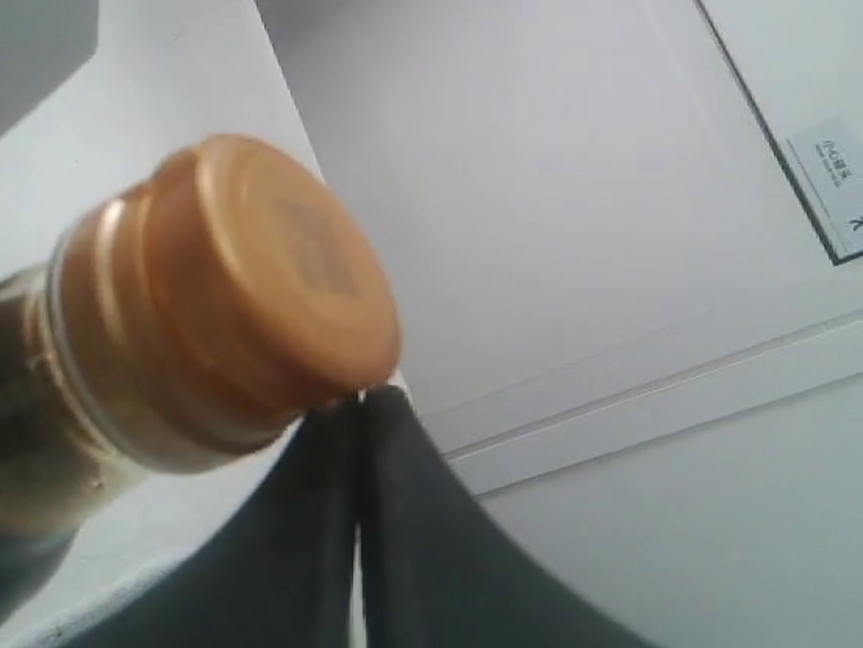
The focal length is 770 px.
- so is the cap at (261, 280) left of the tool tip or what
(1) Yes
(2) No
- (1)
- Up or down relative to the camera picture to get the arm pointing at the cap at (261, 280)?
(1) up
(2) down
- (1)
